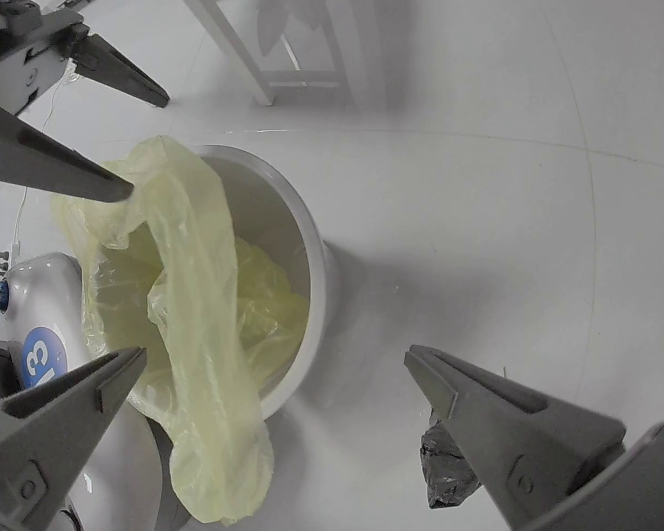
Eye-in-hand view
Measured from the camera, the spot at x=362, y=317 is 39.9cm away.
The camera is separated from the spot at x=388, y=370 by 38.8cm.
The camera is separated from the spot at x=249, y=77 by 37.4cm.
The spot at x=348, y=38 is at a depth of 43.6cm.
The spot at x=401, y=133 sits 40.6cm from the camera.
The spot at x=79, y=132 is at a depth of 58.7cm.
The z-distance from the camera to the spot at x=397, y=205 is 40.0cm.
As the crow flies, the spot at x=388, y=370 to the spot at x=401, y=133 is 34.5cm.
